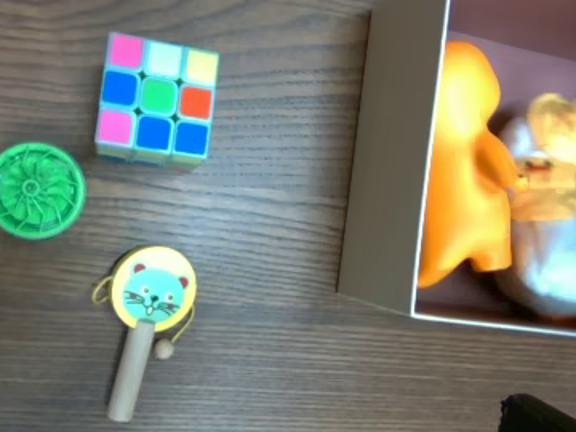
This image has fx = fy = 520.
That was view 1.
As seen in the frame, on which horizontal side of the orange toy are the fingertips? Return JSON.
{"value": "left"}
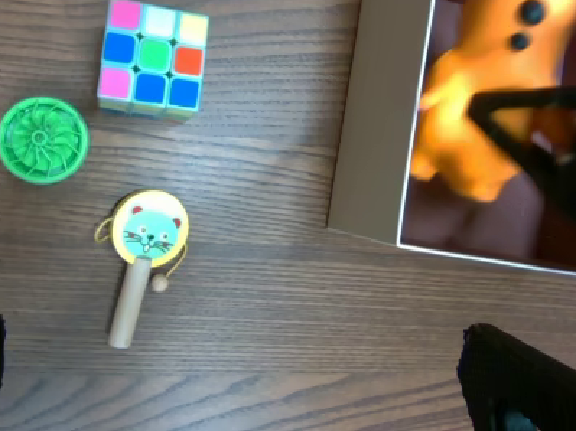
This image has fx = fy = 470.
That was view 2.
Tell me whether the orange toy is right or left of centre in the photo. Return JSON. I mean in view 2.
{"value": "right"}
